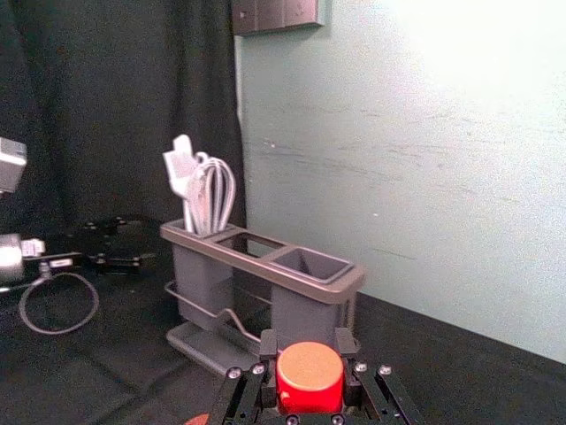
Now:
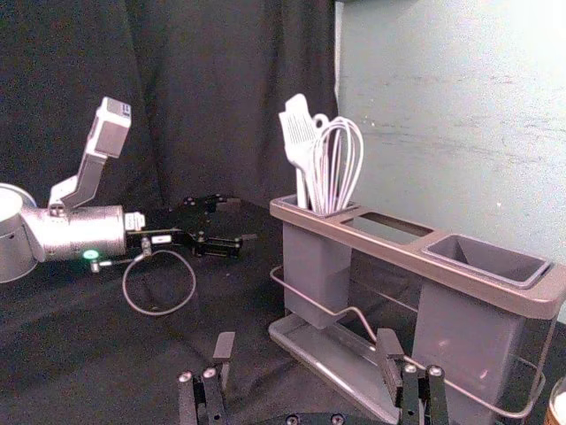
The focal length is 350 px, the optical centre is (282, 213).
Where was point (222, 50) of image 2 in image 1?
[125, 74]
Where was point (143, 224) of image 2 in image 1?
[42, 250]
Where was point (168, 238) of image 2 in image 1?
[68, 261]
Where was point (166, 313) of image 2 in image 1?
[67, 331]
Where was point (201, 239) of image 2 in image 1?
[100, 260]
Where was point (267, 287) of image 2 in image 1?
[170, 300]
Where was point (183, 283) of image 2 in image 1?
[85, 302]
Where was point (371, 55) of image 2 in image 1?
[268, 84]
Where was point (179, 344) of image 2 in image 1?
[80, 359]
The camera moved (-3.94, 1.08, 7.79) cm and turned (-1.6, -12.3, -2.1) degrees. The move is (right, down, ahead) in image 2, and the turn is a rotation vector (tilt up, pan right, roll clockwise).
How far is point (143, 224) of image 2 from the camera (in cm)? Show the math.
Match in image 1: (42, 250)
Lens distortion: small
With the camera's turn undone = (42, 250) rotated by (1.6, 12.3, 2.1) degrees = (139, 230)
Shift in y = 230 - 224 = 6 px, too small to triangulate
Estimated depth: about 39.9 cm
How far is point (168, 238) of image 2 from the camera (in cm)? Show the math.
Match in image 1: (68, 261)
Lens distortion: small
With the camera's turn undone = (68, 261) rotated by (1.6, 12.3, 2.1) degrees = (160, 241)
Shift in x = 160 - 168 = -8 px, too small to triangulate
Estimated depth: about 40.5 cm
